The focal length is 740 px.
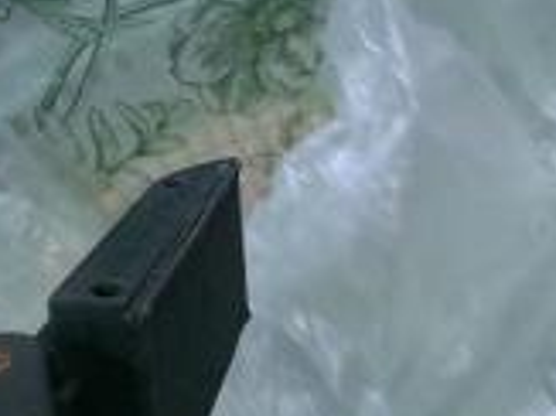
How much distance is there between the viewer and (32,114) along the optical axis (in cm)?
29.2

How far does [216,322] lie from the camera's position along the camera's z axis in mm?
95

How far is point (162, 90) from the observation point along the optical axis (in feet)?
0.99

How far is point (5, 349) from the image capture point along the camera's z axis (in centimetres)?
7.3

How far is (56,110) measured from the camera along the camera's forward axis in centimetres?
29.4

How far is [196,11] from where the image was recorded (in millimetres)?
298

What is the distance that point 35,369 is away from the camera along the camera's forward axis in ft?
0.23

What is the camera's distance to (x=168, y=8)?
0.30m
